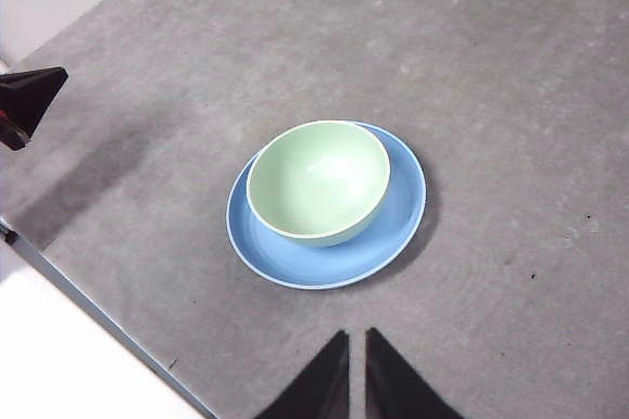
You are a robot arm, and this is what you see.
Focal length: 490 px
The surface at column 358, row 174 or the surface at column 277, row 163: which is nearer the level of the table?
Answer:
the surface at column 358, row 174
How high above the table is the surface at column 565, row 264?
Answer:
0.0 centimeters
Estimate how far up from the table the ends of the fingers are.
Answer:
29.1 centimeters
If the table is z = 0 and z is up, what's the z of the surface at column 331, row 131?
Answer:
5.2 centimeters
